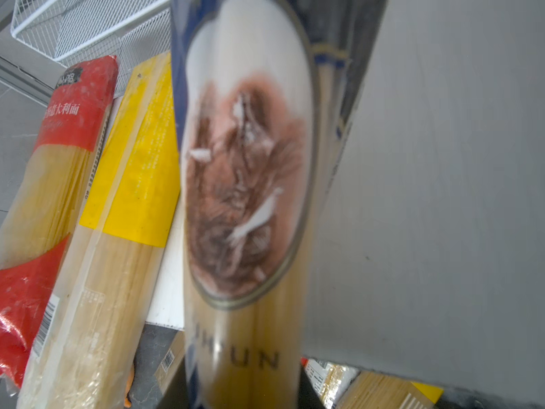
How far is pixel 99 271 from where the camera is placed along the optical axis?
12.4 cm

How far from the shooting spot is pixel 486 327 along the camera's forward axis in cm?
9.8

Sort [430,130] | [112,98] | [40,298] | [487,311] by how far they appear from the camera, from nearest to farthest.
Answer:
[487,311], [430,130], [40,298], [112,98]

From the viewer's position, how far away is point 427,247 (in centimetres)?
11.0

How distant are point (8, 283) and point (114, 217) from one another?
0.130 metres

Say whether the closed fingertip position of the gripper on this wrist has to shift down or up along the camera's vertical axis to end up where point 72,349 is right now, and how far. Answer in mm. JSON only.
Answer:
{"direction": "down", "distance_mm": 26}

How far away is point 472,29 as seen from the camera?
126 millimetres

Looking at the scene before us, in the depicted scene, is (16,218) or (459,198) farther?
(16,218)

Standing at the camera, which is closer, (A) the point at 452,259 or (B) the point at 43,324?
(A) the point at 452,259

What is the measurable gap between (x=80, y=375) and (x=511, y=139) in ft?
0.759

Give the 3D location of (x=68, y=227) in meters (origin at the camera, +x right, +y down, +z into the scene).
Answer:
(-0.182, 0.019, 0.180)

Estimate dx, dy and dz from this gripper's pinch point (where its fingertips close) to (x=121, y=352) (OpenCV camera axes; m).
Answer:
(-0.071, 0.029, 0.026)

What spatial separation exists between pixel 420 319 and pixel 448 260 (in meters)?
0.025

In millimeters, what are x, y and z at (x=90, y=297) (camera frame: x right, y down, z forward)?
(-107, 51, 120)

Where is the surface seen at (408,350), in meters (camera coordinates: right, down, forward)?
(0.054, 0.056, 0.103)

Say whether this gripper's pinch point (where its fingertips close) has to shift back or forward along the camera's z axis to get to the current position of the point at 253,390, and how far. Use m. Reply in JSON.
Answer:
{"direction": "back", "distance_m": 0.045}

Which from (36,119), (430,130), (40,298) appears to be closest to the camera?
(430,130)

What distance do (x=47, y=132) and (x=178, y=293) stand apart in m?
0.210

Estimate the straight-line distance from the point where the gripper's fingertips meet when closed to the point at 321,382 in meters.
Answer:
0.372

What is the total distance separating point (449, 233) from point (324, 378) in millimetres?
369

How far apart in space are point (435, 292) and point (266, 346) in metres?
0.087

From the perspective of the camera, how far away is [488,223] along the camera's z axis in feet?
0.346

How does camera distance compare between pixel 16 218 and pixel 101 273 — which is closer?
pixel 101 273

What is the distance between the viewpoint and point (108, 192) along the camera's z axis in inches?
5.46

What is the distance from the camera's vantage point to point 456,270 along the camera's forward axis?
10.5 centimetres

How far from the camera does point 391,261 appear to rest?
112 mm

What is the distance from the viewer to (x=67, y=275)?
128 millimetres
